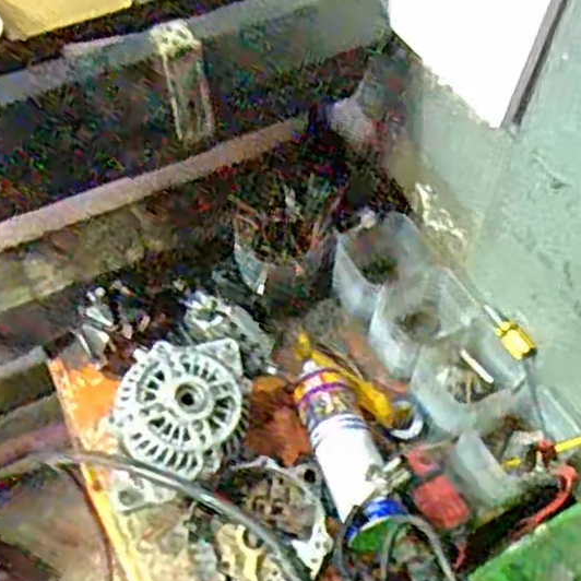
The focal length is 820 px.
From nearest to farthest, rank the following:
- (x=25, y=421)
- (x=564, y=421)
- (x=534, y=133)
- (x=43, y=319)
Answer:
(x=534, y=133) < (x=564, y=421) < (x=43, y=319) < (x=25, y=421)

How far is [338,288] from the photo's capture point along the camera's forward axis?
3.424 feet

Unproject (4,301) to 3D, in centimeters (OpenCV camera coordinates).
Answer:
(-33.6, 1.4, 94.7)

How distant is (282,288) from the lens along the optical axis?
1007 millimetres

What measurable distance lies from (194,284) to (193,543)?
12.00 inches

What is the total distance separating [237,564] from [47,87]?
56.7cm

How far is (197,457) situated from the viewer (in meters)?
0.801

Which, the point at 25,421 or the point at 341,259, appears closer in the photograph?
the point at 341,259

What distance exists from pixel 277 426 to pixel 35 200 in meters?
0.399

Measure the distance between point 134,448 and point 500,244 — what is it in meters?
0.455

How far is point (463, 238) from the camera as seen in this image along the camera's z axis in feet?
3.212

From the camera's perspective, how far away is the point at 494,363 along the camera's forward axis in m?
0.940

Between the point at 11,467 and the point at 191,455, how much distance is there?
691 mm

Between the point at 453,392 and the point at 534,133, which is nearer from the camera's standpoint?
the point at 534,133

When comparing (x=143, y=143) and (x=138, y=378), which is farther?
(x=143, y=143)

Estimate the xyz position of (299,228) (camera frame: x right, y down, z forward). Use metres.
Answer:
(0.011, -0.076, 1.002)

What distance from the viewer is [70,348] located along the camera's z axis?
3.237ft

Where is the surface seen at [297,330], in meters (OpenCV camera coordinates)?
(0.009, 0.050, 1.023)

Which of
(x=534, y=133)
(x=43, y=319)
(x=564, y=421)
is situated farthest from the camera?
(x=43, y=319)

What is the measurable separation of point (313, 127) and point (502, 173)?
0.228 m

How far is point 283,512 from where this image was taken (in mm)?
849

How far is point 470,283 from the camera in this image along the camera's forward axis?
0.980 m

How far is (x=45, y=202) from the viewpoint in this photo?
0.966 meters
